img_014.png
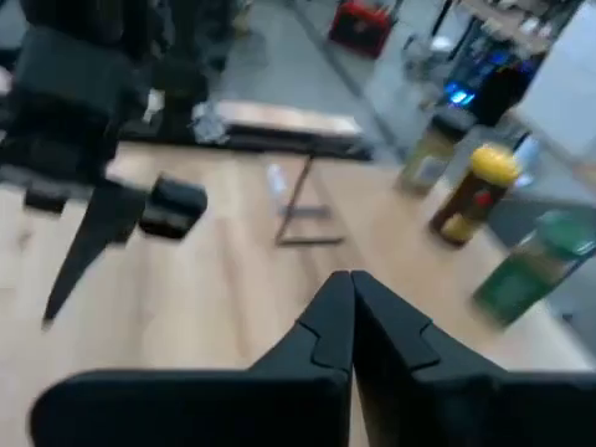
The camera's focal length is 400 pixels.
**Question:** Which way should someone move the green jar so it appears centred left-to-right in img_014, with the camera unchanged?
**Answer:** left

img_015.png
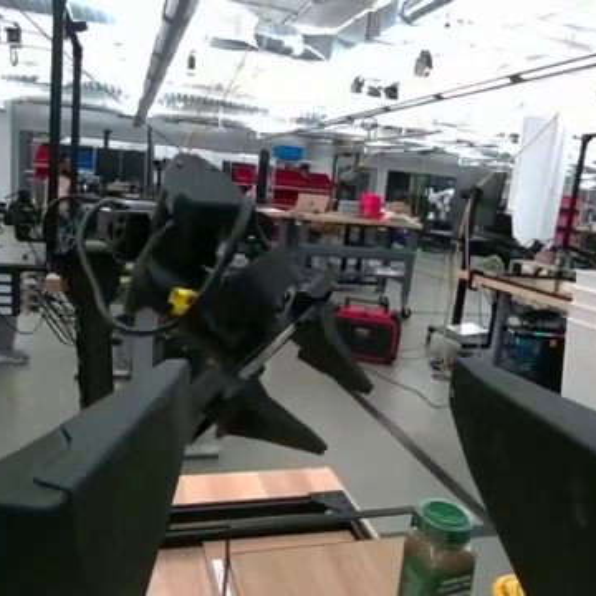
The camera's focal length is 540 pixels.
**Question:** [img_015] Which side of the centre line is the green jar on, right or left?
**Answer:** right

